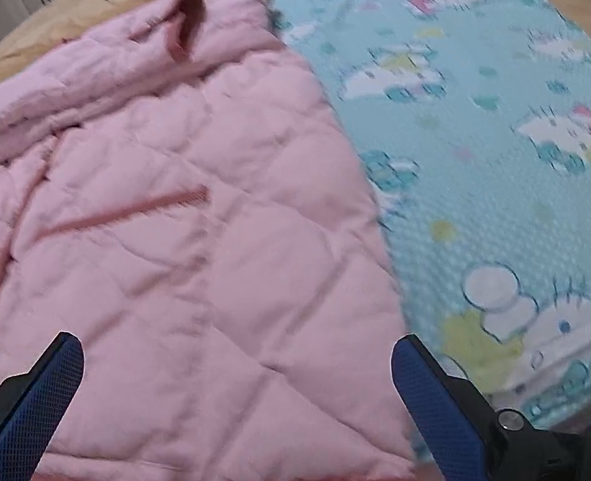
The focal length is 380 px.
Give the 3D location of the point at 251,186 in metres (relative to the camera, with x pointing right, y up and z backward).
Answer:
(-0.025, 0.031, -0.218)

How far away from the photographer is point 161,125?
0.944 feet

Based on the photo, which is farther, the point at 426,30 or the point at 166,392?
the point at 426,30

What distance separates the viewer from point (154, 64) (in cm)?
32.6

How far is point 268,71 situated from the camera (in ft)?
1.005

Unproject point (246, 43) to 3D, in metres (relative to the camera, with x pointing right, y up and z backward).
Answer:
(-0.043, 0.196, -0.342)

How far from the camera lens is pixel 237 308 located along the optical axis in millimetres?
166

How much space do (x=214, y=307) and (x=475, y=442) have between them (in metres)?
0.130

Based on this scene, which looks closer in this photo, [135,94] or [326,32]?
[135,94]

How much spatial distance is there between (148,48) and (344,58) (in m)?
0.199

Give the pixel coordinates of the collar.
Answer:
[188,23]

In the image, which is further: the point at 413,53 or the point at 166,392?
the point at 413,53

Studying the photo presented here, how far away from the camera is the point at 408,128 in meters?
0.271

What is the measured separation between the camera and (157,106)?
315 mm

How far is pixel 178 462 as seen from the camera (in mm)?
129

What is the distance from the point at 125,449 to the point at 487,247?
21.2 centimetres

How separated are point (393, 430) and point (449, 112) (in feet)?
0.800

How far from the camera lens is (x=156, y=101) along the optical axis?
1.064 ft
